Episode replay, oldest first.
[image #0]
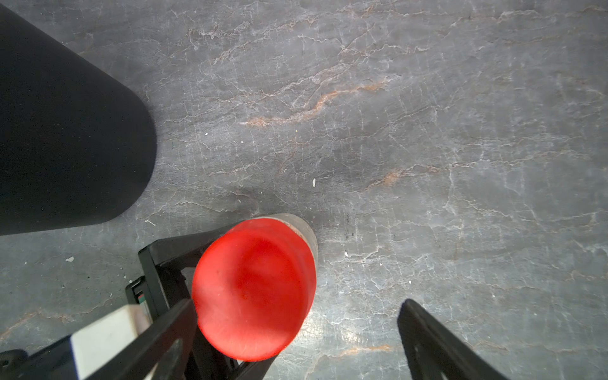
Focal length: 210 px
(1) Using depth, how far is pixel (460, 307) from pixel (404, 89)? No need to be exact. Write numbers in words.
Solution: Twenty-three centimetres.
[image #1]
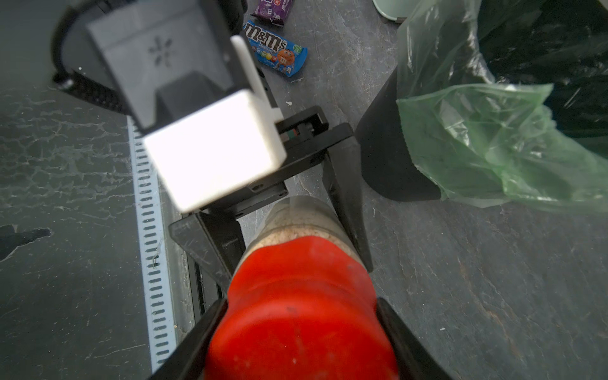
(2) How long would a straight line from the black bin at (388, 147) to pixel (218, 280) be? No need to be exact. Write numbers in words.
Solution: Twenty-two centimetres.
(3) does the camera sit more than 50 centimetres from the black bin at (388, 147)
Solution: No.
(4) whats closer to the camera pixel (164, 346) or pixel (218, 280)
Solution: Pixel (218, 280).
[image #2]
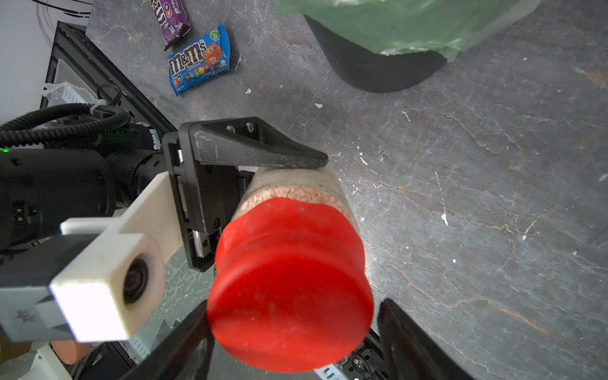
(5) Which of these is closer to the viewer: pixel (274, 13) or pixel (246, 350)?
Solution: Pixel (246, 350).
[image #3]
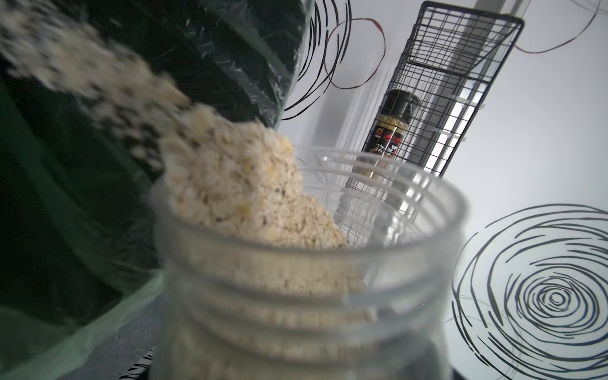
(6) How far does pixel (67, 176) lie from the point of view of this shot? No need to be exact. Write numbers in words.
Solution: Eight centimetres.
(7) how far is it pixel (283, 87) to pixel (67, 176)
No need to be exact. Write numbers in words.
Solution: Ten centimetres.
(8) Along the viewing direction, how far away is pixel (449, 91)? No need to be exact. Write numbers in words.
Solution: Thirty-four centimetres.
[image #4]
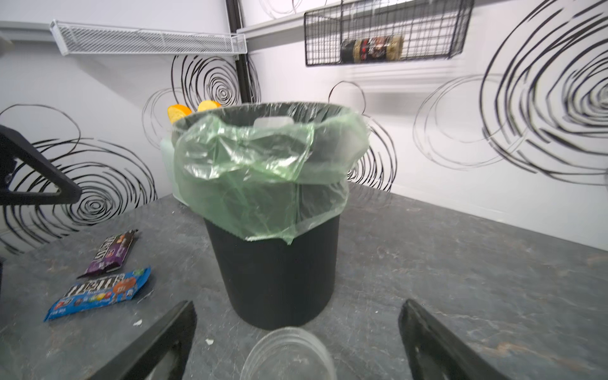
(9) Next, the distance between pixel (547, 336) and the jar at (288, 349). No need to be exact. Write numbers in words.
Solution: Thirty-two centimetres.
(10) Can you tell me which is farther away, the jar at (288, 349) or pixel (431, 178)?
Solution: Pixel (431, 178).
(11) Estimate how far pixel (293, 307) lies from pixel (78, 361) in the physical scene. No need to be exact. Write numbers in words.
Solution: Twenty-eight centimetres.
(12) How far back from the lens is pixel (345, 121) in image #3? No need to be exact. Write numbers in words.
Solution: Forty-four centimetres.
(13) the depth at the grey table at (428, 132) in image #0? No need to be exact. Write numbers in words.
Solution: Twenty-three centimetres.
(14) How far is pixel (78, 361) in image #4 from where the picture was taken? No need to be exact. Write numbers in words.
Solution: Twenty-seven centimetres.
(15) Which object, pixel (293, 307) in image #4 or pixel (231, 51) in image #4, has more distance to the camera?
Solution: Pixel (231, 51) in image #4.
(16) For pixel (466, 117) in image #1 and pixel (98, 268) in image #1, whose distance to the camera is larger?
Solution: Pixel (98, 268) in image #1.
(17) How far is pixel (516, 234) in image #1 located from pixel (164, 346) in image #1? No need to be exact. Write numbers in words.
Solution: Sixty-one centimetres.
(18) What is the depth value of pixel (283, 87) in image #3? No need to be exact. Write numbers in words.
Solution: Twelve centimetres.
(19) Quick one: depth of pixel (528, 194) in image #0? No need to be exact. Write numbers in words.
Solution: Twenty-two centimetres.
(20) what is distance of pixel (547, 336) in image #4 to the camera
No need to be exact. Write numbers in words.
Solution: Twenty-six centimetres.
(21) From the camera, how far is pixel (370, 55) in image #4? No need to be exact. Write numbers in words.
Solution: Thirty-eight centimetres.
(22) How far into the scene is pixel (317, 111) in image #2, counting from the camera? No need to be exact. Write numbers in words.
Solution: Thirty-one centimetres.
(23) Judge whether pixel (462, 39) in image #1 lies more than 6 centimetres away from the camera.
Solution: Yes.
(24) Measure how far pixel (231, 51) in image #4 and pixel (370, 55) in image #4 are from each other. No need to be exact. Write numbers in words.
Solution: Fifty-one centimetres.
